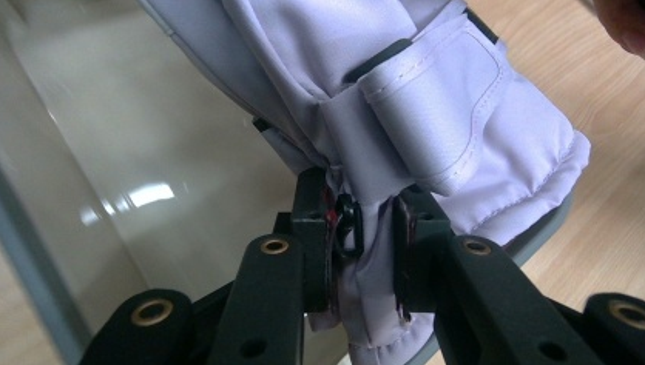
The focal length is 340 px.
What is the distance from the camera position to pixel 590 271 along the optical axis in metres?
0.239

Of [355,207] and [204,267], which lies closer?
[355,207]

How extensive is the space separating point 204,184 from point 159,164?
0.028m

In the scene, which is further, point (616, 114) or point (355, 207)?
point (616, 114)

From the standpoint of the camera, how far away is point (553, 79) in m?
0.297

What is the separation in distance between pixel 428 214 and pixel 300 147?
4.2 centimetres

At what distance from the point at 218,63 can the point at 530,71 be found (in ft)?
0.982

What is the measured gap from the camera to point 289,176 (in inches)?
8.26

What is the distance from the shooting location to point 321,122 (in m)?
0.086

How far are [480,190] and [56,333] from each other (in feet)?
0.450

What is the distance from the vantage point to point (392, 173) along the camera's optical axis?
84 millimetres

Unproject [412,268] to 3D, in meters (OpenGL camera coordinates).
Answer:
(0.021, -0.020, -0.079)

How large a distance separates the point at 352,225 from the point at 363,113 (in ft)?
0.095

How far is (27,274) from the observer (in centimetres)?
7.9

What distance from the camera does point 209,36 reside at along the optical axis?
90 mm

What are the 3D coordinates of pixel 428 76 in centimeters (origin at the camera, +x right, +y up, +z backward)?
(2.4, 2.4, -7.6)

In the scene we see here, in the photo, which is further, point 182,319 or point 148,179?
point 148,179

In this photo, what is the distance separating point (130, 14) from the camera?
0.710ft

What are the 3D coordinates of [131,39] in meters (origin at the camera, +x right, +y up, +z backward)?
(-0.121, 0.091, -0.212)

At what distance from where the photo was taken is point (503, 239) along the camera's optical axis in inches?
4.50

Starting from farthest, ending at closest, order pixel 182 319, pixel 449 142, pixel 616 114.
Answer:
pixel 616 114, pixel 449 142, pixel 182 319

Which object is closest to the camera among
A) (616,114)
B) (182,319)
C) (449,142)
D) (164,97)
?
(182,319)

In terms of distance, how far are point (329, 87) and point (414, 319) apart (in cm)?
6.9
